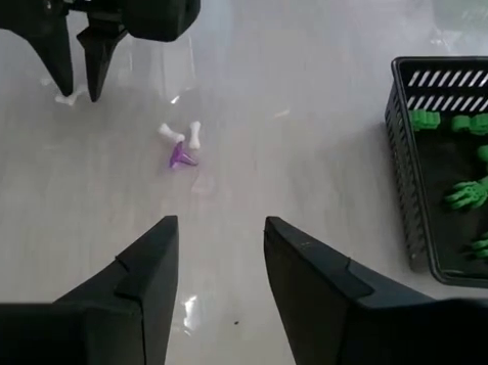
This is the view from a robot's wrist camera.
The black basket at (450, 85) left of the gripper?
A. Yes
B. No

B.

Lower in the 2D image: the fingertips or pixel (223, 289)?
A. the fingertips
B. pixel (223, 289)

B.

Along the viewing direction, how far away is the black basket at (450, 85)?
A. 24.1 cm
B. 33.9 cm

A.

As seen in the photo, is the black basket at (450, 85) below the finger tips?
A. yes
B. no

B.

